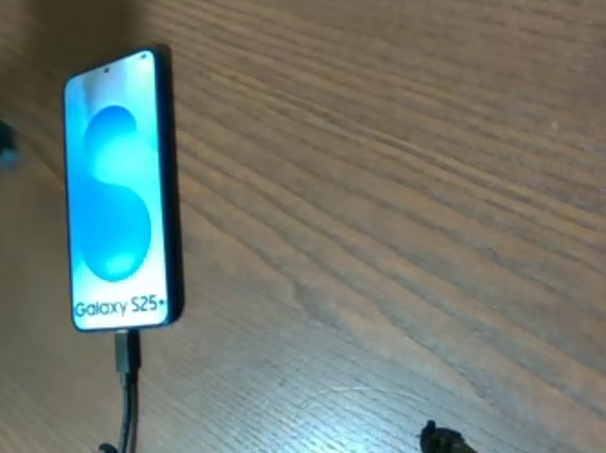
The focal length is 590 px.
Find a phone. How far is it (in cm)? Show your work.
Position in the image: (117, 99)
Edge pixels: (115, 60), (128, 327)
Size in the image = √((128 - 115)² + (327 - 60)²) = 267 px
Real size ≈ 15.4 cm
Distance from the camera = focal length · real size / size in the image = 590 · 15.4 / 267 = 34.0 cm
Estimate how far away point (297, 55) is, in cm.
29.5
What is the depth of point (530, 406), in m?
0.240
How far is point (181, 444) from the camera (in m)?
0.321
